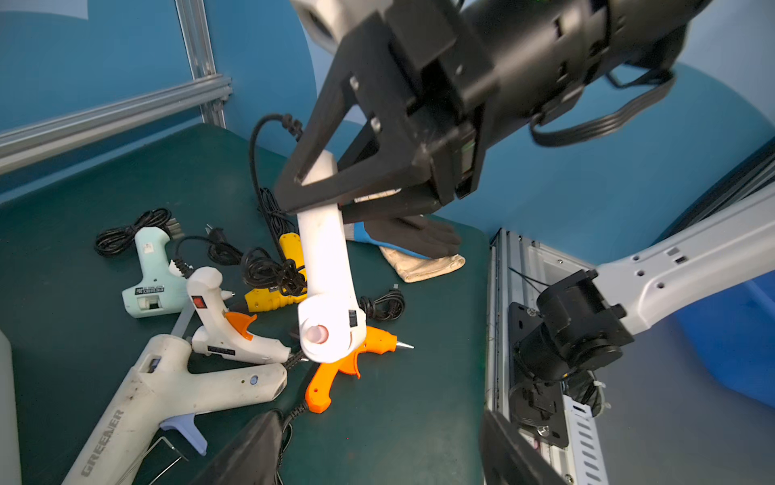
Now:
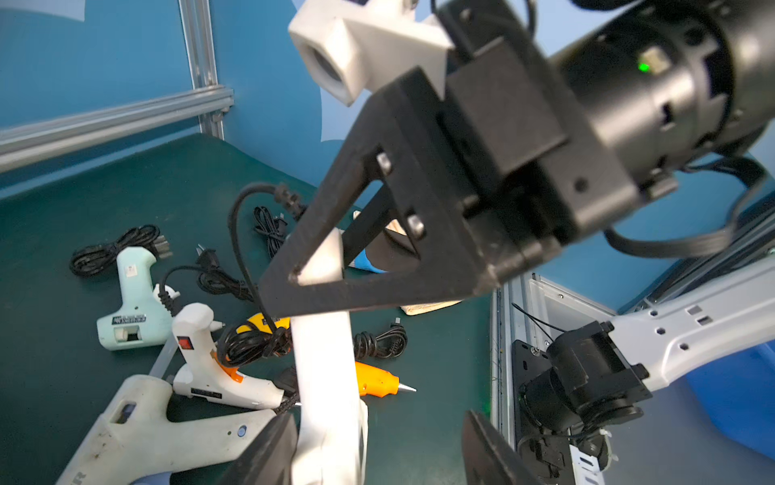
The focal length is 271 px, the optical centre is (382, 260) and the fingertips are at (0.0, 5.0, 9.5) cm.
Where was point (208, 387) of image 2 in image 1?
[222, 345]
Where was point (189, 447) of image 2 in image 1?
[208, 393]
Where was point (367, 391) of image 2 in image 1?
[367, 348]
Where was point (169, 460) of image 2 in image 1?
[192, 403]
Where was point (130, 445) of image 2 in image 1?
[158, 390]
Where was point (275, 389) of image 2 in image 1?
[282, 347]
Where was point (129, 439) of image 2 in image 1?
[157, 385]
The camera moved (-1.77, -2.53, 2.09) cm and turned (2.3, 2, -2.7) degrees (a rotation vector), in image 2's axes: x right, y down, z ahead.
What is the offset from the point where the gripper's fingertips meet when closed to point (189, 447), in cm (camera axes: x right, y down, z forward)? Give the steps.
In image 1: (208, 393)
Lens distortion: small
Without the rotation = (208, 393) rotated by (-2.3, -2, 2.7) degrees = (184, 401)
Parallax in y = 401 - 447 = -46 px
Pixels from centre = 401 - 260 = 141 px
Depth = (focal length * move down - pixels from centre * move ahead) / parallax = (271 * (-2.53) - 141 * 2.09) / (-46) = (-685.63 - 294.69) / (-46) = -980.32 / (-46) = 21.3 cm
Right of the camera: about -15.3 cm
Down from the camera: about 13.7 cm
From the fingertips = (right, down, depth) - fingertips = (-15.3, 13.7, 21.3) - (0.0, 5.0, 9.5) = (-15.3, 8.7, 11.8) cm
Would the fingertips close on that exact spot? no
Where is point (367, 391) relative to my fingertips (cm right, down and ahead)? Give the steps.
In image 1: (367, 348)
Lens distortion: small, but non-square pixels can throw off triangulation
Estimated depth: about 31.2 cm
Right of the camera: about -1.7 cm
Down from the camera: about 13.9 cm
From the fingertips = (right, down, depth) - fingertips = (-1.7, 13.9, 31.2) - (0.0, 5.0, 9.5) = (-1.7, 8.9, 21.7) cm
Would the fingertips close on that exact spot? no
